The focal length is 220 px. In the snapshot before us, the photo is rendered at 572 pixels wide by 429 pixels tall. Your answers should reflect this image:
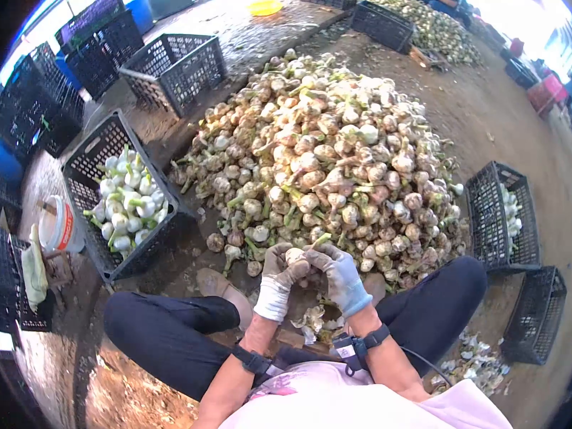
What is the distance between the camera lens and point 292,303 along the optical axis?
65.0cm

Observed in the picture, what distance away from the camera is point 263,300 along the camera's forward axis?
13.86 inches

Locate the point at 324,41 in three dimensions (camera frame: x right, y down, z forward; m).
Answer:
(0.210, -1.043, 1.009)

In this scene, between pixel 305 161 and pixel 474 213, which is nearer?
pixel 305 161

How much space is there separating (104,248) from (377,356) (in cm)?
74.1

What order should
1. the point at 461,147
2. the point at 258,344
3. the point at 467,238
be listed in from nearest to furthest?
the point at 258,344, the point at 467,238, the point at 461,147

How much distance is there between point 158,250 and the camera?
0.595 m

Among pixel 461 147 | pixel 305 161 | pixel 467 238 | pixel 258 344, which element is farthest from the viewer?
pixel 461 147

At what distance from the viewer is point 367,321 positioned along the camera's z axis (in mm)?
310

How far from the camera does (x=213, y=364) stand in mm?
305

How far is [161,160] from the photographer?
0.695m

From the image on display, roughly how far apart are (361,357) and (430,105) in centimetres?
121.8

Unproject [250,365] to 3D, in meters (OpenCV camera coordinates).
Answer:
(-0.062, 0.245, 0.295)

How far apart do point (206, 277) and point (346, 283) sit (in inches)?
16.84

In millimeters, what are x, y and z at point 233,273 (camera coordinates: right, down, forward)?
(-163, 182, 650)

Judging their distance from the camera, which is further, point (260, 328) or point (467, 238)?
point (467, 238)

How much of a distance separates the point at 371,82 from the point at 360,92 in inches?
7.36

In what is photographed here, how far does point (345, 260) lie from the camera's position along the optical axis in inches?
14.85

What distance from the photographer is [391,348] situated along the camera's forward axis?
27.9 cm

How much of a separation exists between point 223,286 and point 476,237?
969mm

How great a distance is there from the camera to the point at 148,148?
0.688m

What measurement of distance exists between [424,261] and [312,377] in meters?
0.478
